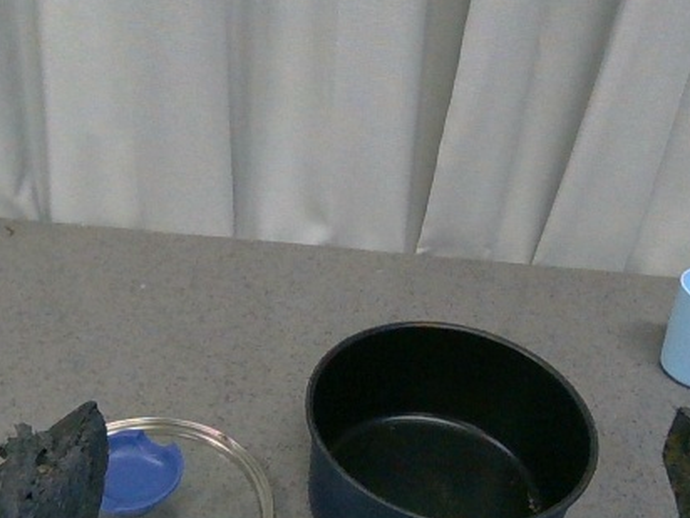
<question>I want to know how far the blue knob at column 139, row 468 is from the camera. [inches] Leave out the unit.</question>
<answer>14.7</answer>
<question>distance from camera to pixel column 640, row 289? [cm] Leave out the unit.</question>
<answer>70.1</answer>
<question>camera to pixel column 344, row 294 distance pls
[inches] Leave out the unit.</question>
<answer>25.5</answer>
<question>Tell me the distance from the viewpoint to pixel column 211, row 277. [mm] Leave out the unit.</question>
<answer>655</answer>
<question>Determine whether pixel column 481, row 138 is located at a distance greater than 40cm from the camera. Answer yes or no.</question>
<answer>Yes</answer>
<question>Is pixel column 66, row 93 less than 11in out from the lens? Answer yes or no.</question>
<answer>No</answer>
